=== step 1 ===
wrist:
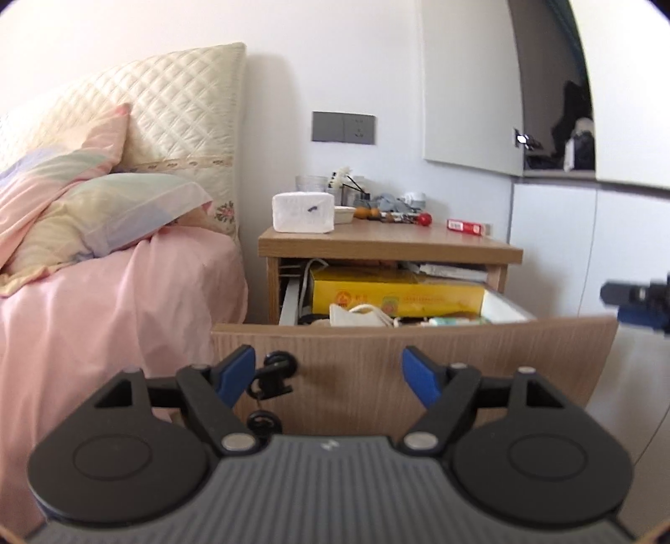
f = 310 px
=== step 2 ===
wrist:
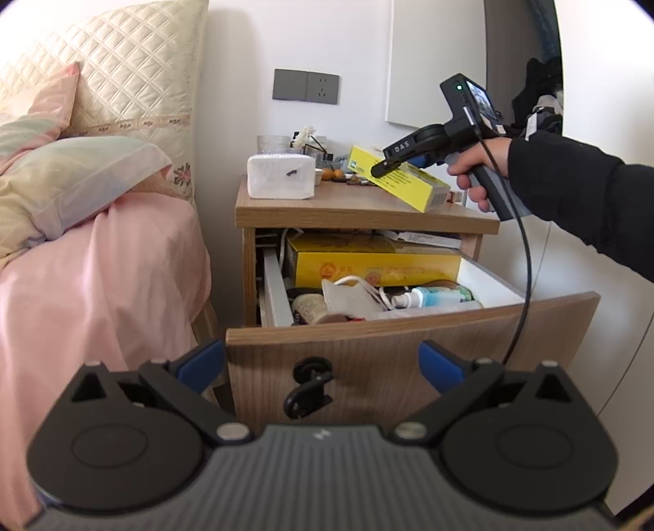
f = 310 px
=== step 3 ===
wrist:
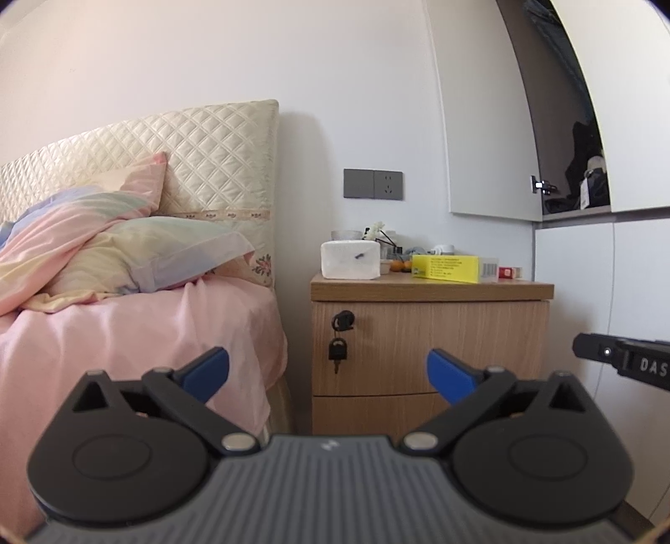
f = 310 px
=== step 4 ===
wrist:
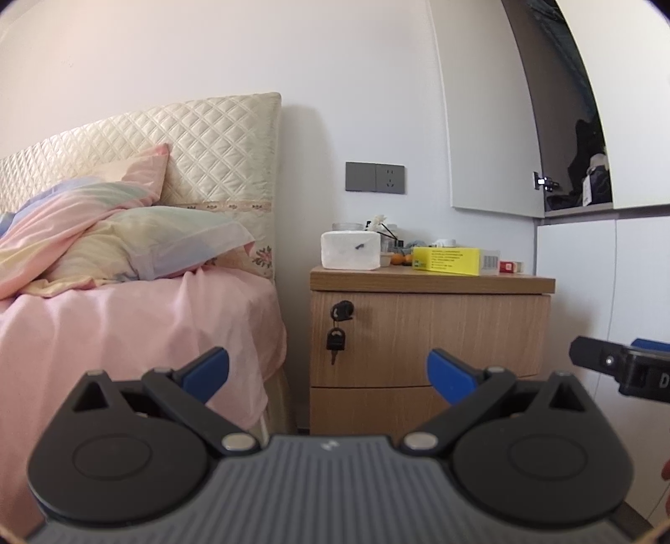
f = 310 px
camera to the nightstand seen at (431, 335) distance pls 0.437 meters.
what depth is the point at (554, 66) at 0.776 meters.
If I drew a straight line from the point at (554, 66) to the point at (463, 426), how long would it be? 1.431 meters.
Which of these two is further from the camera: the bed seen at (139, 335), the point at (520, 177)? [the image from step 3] The point at (520, 177).
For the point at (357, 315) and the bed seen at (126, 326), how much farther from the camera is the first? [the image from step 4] 0.237 meters.
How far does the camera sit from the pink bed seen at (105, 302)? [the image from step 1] 0.233 meters.
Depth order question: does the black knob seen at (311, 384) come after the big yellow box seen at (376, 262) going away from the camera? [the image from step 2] No.
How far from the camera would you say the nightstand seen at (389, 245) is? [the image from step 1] 0.411 meters.
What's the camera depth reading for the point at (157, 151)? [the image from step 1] 0.624 meters.
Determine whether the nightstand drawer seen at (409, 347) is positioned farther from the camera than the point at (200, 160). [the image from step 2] No.
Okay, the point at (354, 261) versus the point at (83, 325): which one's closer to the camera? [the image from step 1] The point at (83, 325).
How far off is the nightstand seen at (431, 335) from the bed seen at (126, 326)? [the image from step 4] 0.391 meters.
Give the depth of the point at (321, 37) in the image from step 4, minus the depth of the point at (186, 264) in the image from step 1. 0.393 meters.
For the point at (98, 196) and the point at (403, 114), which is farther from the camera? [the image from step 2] The point at (403, 114).
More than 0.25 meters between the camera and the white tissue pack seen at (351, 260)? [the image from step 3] Yes.
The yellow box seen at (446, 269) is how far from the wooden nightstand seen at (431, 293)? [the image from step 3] 0.083 meters.
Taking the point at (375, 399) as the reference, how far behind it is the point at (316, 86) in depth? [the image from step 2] 0.498 meters.
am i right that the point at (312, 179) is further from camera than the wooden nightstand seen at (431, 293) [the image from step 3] Yes.
